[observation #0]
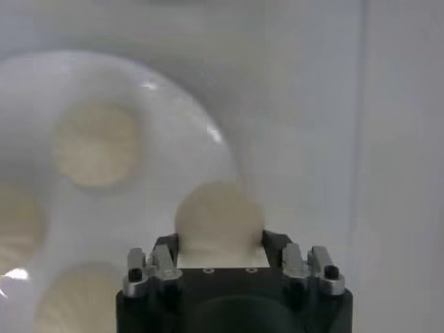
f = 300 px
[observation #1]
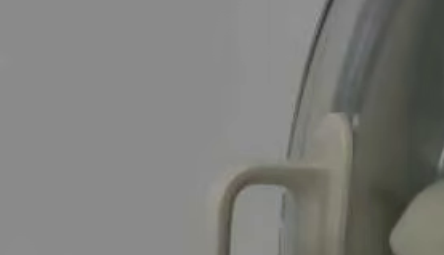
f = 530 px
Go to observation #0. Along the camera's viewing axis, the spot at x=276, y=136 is 38.3 cm out.
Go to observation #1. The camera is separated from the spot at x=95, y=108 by 51.5 cm.
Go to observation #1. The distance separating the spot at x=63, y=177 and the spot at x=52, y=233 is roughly 5.6 cm.
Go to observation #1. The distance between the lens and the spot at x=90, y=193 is 50.7 cm.
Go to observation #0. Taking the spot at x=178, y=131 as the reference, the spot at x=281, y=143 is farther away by 7.2 cm.
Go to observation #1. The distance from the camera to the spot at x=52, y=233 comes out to 49.9 cm.
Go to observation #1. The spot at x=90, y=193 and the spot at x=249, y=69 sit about 19.8 cm from each other.
